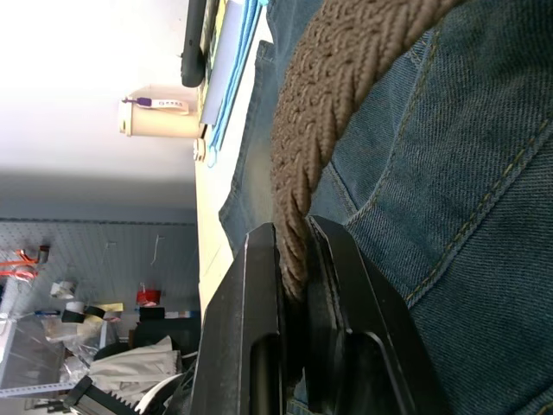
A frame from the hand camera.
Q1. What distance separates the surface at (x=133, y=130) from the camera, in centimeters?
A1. The surface at (x=133, y=130) sits about 76.5 centimeters away.

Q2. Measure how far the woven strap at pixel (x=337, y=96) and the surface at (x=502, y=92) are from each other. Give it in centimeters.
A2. Straight line: 8.6 centimeters.

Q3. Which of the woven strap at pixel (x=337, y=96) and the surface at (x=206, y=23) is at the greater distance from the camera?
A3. The surface at (x=206, y=23), I'd say.

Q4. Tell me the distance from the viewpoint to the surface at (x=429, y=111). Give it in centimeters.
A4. About 14.7 centimeters.

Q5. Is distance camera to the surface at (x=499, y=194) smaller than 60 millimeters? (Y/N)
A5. N.

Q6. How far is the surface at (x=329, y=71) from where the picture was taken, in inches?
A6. About 2.7 inches from the camera.

